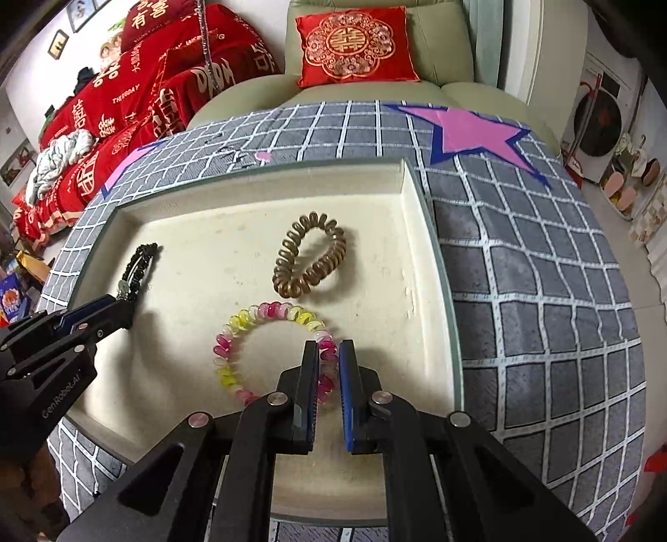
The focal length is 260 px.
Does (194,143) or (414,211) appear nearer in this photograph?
(414,211)

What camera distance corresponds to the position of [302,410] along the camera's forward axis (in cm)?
7.4

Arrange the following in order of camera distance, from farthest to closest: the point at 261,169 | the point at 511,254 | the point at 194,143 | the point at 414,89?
the point at 414,89 → the point at 194,143 → the point at 261,169 → the point at 511,254

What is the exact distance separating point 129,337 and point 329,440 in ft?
0.53

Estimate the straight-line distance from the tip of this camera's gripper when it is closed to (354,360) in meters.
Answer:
0.03

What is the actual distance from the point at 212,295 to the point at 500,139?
0.36 metres

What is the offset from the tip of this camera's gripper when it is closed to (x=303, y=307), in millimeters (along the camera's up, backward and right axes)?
(24, -20, -15)

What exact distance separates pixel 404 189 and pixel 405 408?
0.15m

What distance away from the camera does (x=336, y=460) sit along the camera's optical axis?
106 mm

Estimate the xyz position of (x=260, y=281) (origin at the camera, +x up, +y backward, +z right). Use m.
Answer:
(0.002, -0.162, -0.042)

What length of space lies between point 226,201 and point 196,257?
5.5 cm

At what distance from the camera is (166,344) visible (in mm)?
146

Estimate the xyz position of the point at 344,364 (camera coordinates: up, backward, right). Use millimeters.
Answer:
(-32, -100, 7)

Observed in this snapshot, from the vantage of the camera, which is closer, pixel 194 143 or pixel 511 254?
pixel 511 254

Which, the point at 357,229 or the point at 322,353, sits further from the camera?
the point at 357,229

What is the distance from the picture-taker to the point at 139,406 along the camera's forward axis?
0.12 metres

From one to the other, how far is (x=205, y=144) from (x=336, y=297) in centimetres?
30.6

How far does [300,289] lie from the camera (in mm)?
141

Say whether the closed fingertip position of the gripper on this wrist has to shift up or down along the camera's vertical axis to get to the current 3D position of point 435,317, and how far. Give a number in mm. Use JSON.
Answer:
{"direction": "up", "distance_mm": 20}

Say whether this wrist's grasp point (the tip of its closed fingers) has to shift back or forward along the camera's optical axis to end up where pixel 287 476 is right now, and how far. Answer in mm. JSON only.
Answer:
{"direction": "back", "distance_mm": 26}

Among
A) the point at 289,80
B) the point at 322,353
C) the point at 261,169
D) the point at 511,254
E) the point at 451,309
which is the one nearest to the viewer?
the point at 451,309

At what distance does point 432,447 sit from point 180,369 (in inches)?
5.70

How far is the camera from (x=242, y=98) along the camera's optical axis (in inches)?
21.66

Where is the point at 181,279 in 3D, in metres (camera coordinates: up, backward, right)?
(0.004, -0.171, -0.109)

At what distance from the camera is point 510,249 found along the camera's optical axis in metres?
0.15

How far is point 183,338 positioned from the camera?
0.15 m

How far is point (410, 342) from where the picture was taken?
0.13 meters
